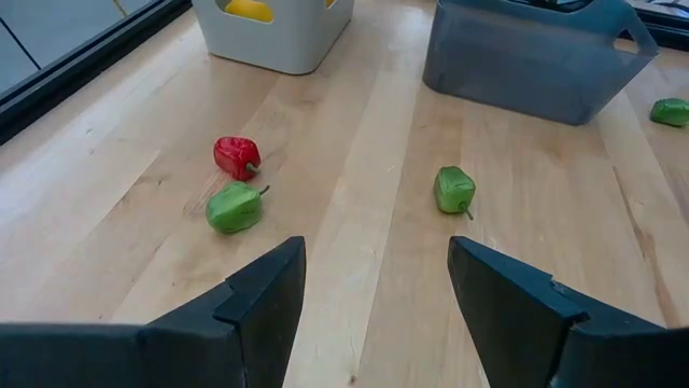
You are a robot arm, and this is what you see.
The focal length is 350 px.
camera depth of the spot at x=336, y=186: 11 inches
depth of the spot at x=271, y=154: 11 inches
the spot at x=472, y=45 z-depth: 13 inches
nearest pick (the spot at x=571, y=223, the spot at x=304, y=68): the spot at x=571, y=223
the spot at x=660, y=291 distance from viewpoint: 10 inches
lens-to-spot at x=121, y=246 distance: 9 inches
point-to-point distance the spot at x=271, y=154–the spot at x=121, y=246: 5 inches
